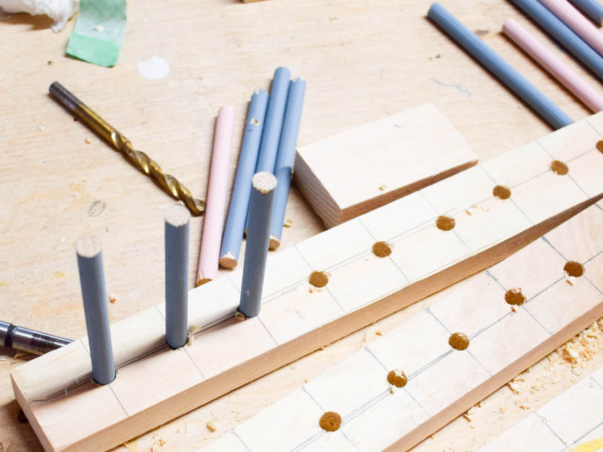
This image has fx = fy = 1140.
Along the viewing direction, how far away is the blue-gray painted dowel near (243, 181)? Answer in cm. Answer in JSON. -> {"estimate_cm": 64.3}
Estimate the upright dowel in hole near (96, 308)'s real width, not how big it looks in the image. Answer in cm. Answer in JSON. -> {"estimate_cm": 1.0}
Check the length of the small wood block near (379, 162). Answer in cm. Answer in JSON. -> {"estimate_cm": 9.6}
